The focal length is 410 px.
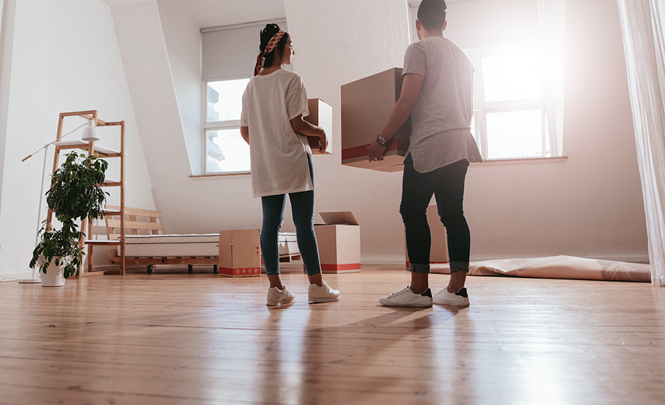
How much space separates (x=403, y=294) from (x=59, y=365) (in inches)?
42.2

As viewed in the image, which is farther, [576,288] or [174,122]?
[174,122]

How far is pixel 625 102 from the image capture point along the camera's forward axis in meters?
3.38

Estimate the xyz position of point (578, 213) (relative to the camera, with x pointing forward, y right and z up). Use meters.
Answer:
(3.85, 2.29, -0.10)

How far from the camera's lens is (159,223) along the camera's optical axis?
4.61m

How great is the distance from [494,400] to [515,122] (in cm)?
412

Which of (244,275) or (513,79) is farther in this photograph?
(513,79)

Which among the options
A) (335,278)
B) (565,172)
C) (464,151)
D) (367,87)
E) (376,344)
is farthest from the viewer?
(565,172)

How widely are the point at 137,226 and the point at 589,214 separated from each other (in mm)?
4350

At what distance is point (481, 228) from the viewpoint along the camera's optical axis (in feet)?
13.5

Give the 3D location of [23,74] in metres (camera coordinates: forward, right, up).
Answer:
(3.17, -2.37, 0.99)

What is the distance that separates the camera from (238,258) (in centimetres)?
328

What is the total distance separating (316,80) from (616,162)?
9.09 feet

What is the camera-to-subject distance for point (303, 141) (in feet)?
5.36

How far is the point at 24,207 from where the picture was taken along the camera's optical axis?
3.17 meters

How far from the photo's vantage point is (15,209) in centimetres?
310

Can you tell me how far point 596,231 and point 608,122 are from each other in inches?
39.9

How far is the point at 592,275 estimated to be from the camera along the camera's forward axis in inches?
100

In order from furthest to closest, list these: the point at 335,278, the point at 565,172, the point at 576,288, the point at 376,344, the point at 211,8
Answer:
the point at 211,8, the point at 565,172, the point at 335,278, the point at 576,288, the point at 376,344

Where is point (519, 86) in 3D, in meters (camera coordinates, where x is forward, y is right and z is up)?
(4.23, 1.92, 1.19)

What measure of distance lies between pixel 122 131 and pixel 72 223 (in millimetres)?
1238

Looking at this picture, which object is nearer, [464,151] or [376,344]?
[376,344]

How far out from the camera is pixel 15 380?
76cm
